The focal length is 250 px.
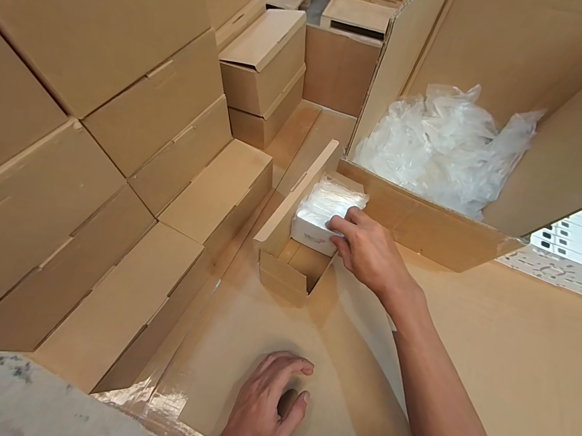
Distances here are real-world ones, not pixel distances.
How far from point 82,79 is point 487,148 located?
66.5 cm

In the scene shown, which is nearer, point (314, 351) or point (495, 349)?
point (314, 351)

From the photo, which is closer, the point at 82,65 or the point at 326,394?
the point at 82,65

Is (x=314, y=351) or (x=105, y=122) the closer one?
(x=105, y=122)

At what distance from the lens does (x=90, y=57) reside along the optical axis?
0.224m

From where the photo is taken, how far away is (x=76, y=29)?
0.206 metres

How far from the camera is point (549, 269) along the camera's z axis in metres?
0.486

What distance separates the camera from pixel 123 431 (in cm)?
99.1

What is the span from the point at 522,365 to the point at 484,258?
0.742 feet

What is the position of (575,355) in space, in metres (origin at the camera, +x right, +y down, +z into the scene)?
(0.514, 0.249, 0.458)

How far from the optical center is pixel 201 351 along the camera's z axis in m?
0.409

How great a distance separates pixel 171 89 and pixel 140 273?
0.852 ft

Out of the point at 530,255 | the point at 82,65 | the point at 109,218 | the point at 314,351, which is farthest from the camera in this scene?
the point at 530,255

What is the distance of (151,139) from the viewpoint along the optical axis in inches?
12.99

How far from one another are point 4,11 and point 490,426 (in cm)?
78.7

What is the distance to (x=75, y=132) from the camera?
9.55 inches

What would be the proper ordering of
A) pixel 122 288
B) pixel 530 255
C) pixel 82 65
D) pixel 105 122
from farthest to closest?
pixel 530 255 → pixel 122 288 → pixel 105 122 → pixel 82 65

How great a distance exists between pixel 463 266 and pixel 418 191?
0.182m

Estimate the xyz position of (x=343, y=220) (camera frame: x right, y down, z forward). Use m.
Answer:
(0.074, 0.004, 0.354)

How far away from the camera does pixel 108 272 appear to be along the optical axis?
0.362 m

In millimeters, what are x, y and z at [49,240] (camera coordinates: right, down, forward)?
(-275, 26, 289)

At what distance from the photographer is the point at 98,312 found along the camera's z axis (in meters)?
0.342

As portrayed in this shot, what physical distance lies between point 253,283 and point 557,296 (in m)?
0.600
